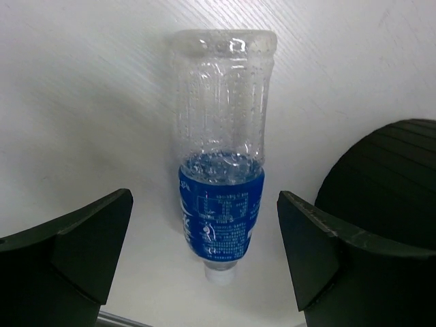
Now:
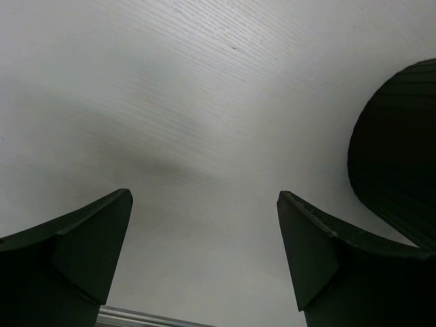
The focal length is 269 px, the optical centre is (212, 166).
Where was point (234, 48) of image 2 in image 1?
[251, 52]
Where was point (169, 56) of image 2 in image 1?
[177, 45]
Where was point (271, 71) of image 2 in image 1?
[285, 87]
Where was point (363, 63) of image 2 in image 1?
[379, 101]
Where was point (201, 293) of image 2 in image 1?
[156, 298]
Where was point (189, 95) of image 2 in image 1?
[189, 93]
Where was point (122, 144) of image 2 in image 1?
[102, 131]
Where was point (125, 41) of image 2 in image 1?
[129, 14]
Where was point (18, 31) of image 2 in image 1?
out of view
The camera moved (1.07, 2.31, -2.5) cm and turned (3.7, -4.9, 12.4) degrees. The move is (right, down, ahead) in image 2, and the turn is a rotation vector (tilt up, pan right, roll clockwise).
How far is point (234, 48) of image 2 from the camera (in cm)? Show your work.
Match in image 1: (251, 52)
Lens distortion: small
With the camera's turn undone = (251, 52) rotated by (-3.7, 4.9, -12.4) degrees = (250, 63)
Parallax in x = 250 - 234 = 16 px
Pixels from centre = 250 - 212 = 38 px
Depth = (focal length * move right - pixels from centre * move ahead) / parallax = (269 * 1.07 - 38 * (-2.5)) / 16 = (287.83 - (-95)) / 16 = 382.83 / 16 = 23.9 cm
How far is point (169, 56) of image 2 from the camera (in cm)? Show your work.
Match in image 1: (177, 45)
Lens distortion: small
With the camera's turn undone = (177, 45) rotated by (-3.7, 4.9, -12.4) degrees = (178, 74)
Parallax in y = 74 - 56 = 18 px
Pixels from centre = 74 - 166 = -92 px
Depth = (focal length * move down - pixels from centre * move ahead) / parallax = (269 * 2.31 - (-92) * (-2.5)) / 18 = (621.39 - 230) / 18 = 391.39 / 18 = 21.7 cm
